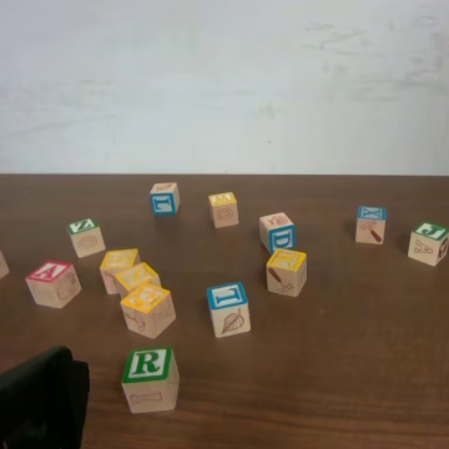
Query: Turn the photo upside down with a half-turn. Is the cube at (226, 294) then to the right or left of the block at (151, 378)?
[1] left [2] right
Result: 1
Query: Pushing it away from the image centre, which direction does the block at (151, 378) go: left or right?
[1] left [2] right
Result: 1
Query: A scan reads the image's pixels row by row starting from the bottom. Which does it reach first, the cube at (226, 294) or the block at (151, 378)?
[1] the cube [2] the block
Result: 2
